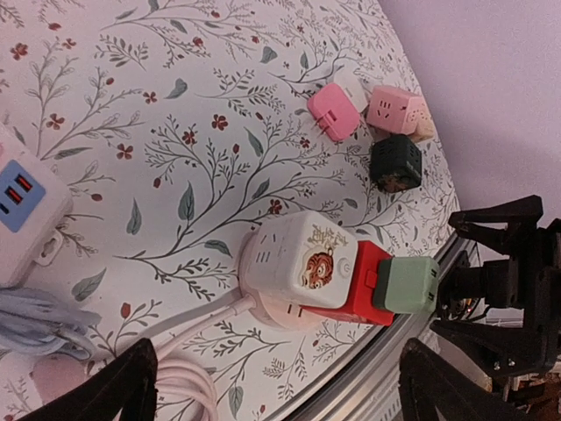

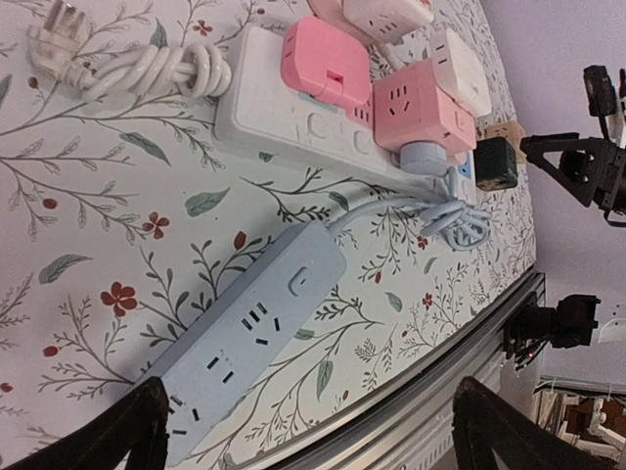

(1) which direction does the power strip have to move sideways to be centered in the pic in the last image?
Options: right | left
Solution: right
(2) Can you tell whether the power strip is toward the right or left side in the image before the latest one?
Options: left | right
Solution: left
